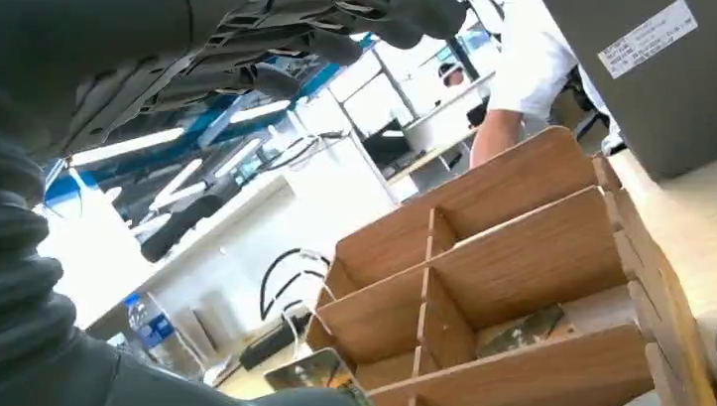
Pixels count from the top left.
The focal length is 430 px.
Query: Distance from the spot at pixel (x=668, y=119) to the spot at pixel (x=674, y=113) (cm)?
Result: about 0.6cm
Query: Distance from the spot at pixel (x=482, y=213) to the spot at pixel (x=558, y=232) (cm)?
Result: about 7.2cm
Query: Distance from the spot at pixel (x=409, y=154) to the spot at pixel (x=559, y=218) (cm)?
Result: about 270.7cm
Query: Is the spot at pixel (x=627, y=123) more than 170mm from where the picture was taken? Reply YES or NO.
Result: YES
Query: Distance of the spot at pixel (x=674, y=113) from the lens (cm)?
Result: about 38.0cm
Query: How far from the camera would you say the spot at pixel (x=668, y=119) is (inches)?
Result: about 15.1in
